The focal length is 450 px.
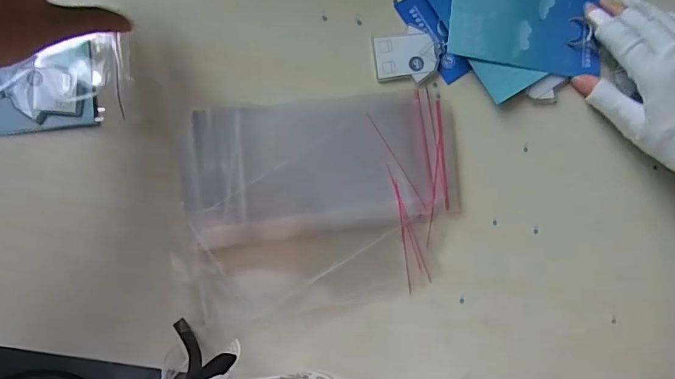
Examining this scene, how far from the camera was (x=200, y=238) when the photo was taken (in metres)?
0.34

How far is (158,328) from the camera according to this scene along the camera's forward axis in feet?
1.11

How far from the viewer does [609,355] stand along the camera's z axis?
0.38m

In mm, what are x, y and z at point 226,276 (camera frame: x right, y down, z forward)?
(-86, 67, 341)

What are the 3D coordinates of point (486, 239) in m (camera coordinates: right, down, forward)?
(0.120, 0.040, 0.374)

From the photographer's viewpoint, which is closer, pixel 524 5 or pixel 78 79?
pixel 78 79

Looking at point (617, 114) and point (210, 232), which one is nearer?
point (210, 232)

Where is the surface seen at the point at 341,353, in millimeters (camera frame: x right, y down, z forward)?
(3, 127, 347)

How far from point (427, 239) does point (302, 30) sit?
199mm

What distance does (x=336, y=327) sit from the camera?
0.35 metres

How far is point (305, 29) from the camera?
1.237 feet

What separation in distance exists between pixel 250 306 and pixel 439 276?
15.2 cm

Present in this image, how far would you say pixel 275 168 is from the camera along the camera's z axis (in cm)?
35.6

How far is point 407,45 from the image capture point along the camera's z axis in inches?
15.10

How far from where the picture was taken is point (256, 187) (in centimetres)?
35.2

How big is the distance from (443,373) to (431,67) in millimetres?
247

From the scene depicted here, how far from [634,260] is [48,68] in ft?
1.66

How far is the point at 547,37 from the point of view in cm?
39.7

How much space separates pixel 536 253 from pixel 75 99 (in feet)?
1.29

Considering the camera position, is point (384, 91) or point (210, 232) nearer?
point (210, 232)

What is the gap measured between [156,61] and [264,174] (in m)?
0.13
